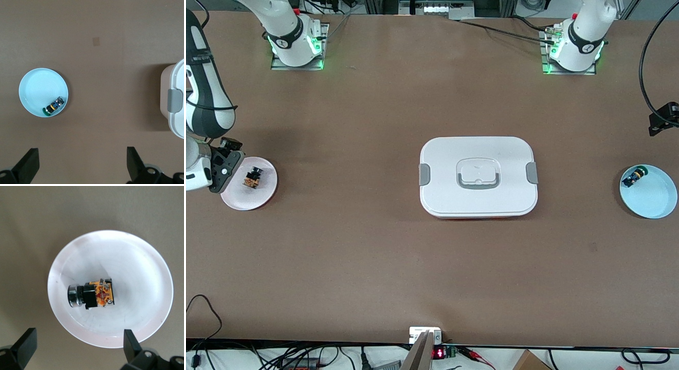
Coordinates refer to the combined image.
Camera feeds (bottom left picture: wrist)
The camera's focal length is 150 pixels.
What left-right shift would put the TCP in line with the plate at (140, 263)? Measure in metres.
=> right: 0.082 m
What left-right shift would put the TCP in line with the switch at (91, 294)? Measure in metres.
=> right: 0.011 m
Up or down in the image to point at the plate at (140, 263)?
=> up
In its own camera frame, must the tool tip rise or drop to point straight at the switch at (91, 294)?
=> up
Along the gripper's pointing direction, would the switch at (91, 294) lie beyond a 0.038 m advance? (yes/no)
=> yes
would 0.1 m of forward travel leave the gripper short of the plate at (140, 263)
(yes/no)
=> no
